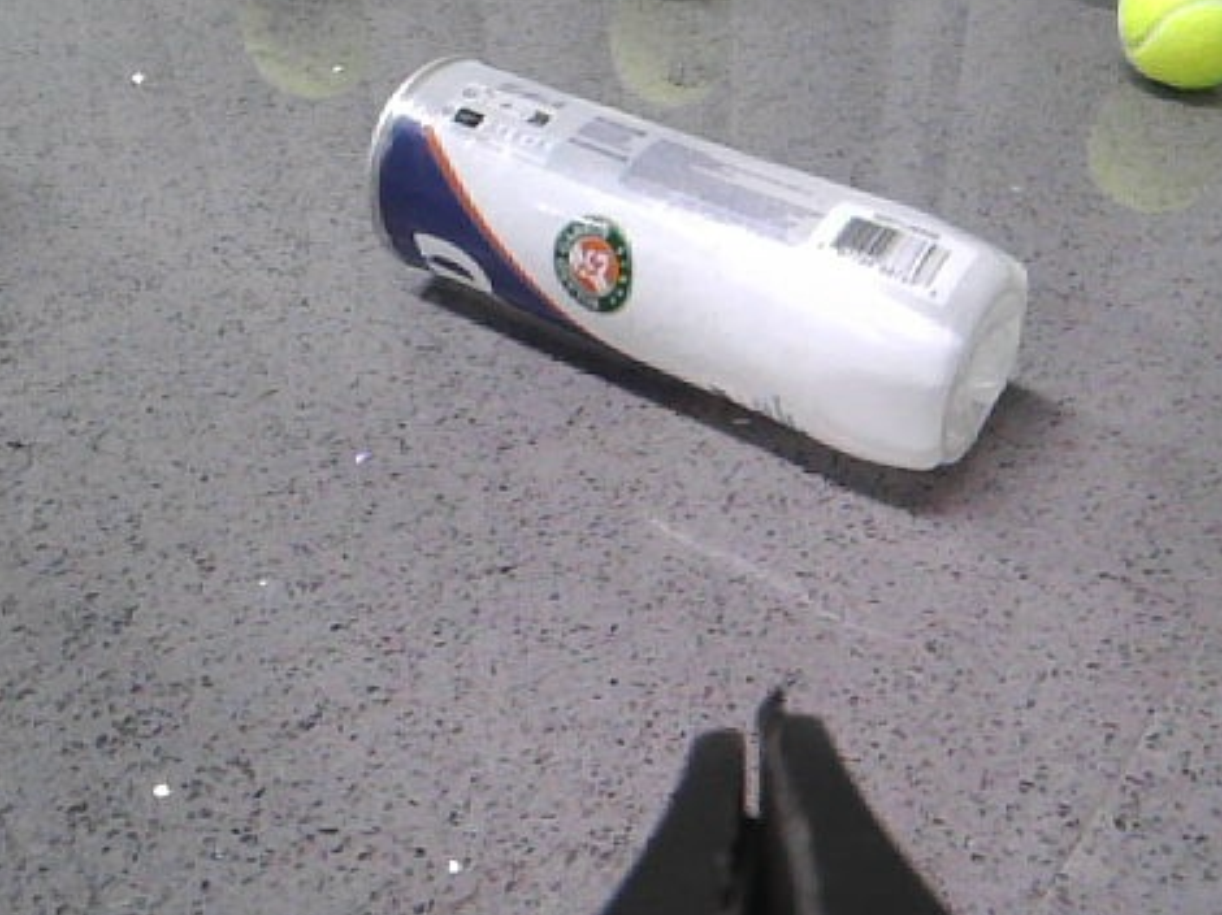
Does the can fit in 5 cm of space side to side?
No
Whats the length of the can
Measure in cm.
Approx. 21.6 cm
